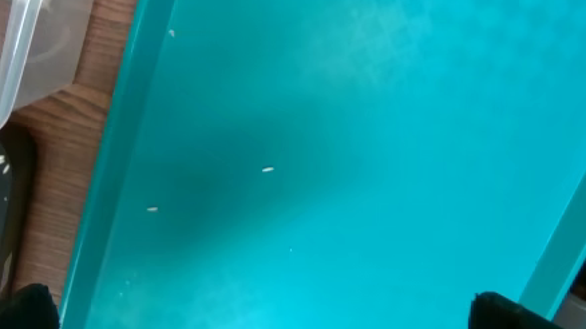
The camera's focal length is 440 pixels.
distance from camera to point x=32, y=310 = 8.4 cm
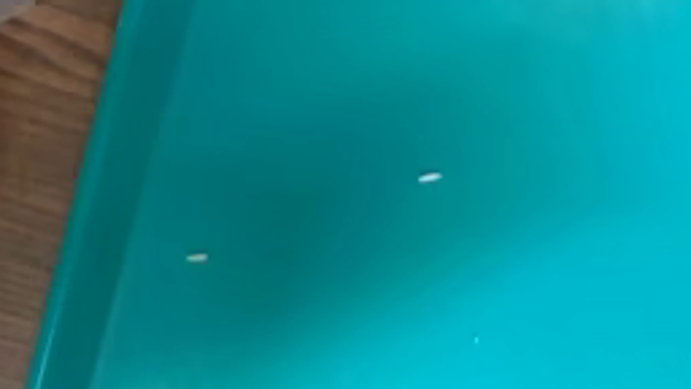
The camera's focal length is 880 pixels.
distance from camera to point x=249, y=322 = 27.8 cm
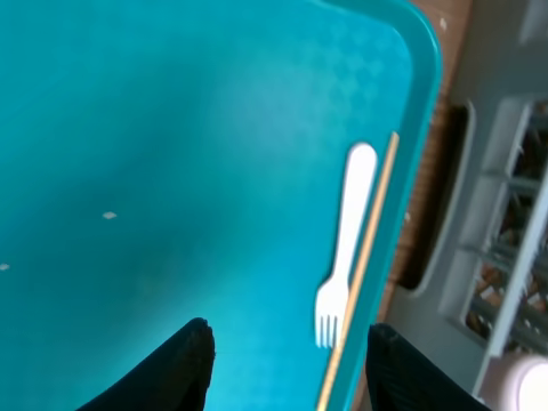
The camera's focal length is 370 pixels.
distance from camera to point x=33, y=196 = 24.5 cm
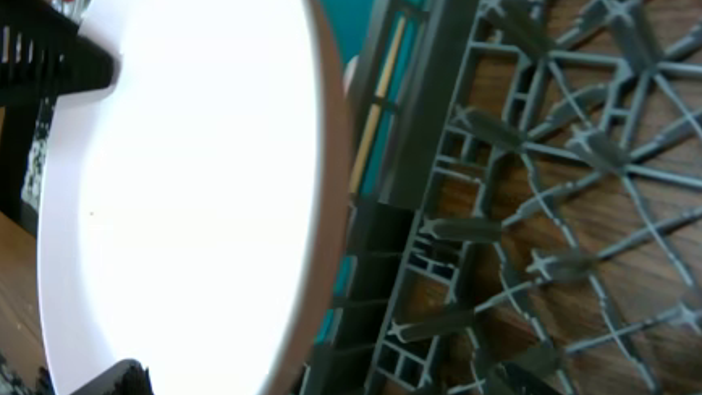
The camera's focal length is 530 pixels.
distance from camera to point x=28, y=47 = 20.4 cm
